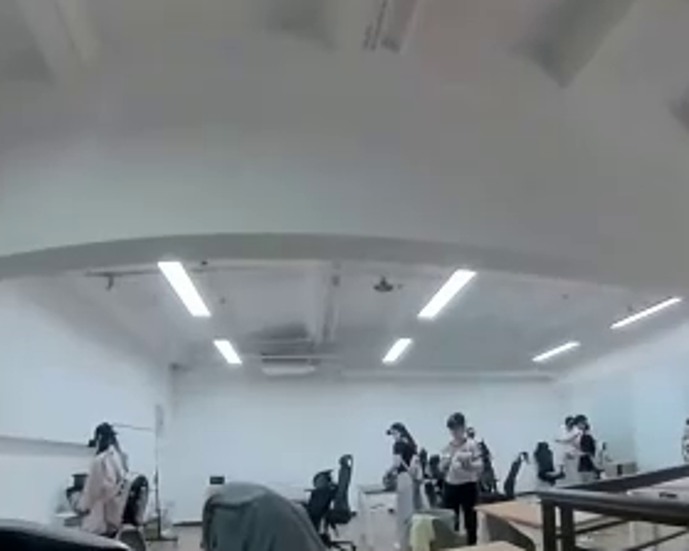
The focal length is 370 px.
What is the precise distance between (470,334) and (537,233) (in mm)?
3775

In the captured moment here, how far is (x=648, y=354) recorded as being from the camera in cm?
451.1

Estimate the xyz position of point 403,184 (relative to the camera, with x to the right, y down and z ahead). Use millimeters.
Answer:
(273, -441, 1837)

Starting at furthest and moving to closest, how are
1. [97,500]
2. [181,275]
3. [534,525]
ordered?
[181,275] > [97,500] > [534,525]

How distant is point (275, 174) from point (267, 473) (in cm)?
454.9

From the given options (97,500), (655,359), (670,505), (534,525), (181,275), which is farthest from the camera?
(655,359)

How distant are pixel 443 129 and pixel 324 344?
412.2 cm

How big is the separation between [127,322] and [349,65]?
4244mm

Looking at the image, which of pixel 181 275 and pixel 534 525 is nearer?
pixel 534 525

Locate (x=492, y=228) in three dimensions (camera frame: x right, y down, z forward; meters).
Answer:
(0.714, -0.256, 1.811)

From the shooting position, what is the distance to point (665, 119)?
2623 millimetres

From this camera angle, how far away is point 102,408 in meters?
4.042

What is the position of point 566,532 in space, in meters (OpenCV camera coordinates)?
(0.950, 1.037, 1.146)

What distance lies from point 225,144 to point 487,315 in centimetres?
446.0

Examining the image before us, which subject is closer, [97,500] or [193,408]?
[97,500]

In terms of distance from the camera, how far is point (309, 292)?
5062 millimetres

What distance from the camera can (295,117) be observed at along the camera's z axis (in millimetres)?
1924

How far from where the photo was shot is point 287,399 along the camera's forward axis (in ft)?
17.527

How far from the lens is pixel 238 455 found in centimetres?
493.3

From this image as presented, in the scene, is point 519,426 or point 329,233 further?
point 519,426

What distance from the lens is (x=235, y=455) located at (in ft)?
16.185

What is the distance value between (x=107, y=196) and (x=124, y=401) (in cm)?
400.0

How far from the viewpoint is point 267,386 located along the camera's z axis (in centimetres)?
541.1
